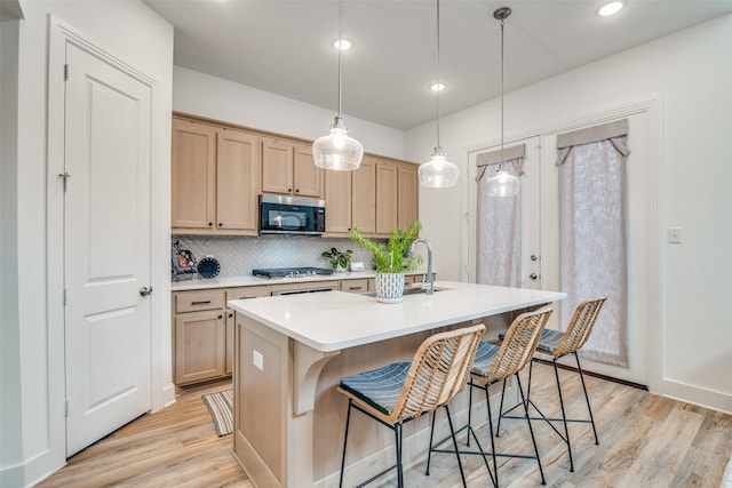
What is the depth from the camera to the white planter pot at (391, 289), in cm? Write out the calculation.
Opposite edges: (389, 272), (389, 303)
True span across the line of sight ≈ 17.2 cm
Apparent span = 303 - 272 = 31 px
Focal length ≈ 350 px
Depth = focal length * true span / apparent span = 350 * 17.2 / 31 = 194.2 cm
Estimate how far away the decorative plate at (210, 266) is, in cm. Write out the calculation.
Opposite edges: (196, 267), (220, 267)
True span across the line of sight ≈ 23.2 cm
Apparent span = 220 - 196 = 24 px
Depth = focal length * true span / apparent span = 350 * 23.2 / 24 = 338.3 cm
